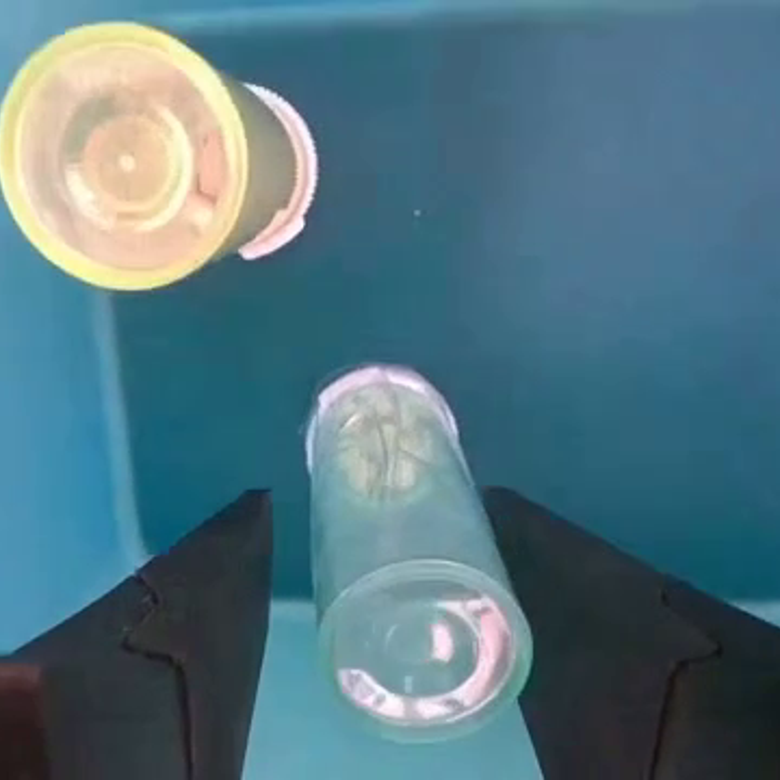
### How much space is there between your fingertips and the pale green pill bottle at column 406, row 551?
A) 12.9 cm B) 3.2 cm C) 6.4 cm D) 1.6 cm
B

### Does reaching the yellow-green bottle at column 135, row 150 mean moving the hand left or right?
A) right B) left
B

